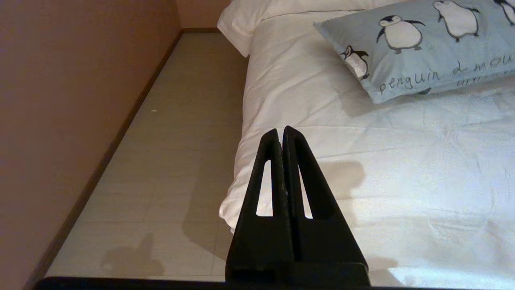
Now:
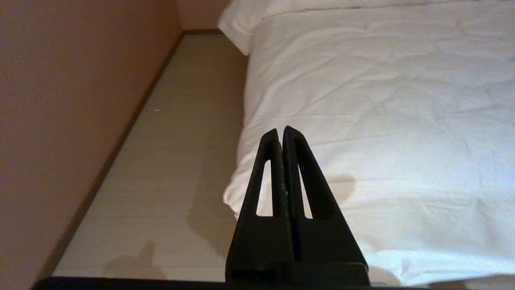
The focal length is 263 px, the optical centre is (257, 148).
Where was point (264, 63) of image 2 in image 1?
[264, 67]
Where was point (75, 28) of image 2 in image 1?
[69, 26]
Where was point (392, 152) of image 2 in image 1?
[398, 167]
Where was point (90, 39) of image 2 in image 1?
[85, 37]
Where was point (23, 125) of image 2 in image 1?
[12, 127]
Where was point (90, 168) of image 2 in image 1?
[84, 170]
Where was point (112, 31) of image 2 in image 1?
[108, 29]
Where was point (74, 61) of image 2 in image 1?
[67, 61]
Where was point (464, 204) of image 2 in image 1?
[475, 226]
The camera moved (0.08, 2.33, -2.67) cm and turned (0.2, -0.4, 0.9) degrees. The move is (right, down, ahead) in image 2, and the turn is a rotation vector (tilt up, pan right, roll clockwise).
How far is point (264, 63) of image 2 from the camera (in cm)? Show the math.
Match in image 1: (264, 67)
Lens distortion: small
Corrected for the turn = (264, 67) rotated by (-0.2, 0.4, -0.9) degrees = (265, 68)
Parallax in y = 68 - 63 = 5 px, too small to triangulate
Depth by eye: about 73.2 cm
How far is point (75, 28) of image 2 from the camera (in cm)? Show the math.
Match in image 1: (69, 26)
Lens distortion: small
Corrected for the turn = (69, 26) rotated by (-0.2, 0.4, -0.9) degrees = (70, 31)
Parallax in x = 70 - 75 = -5 px, too small to triangulate
Depth by eye: about 101.7 cm
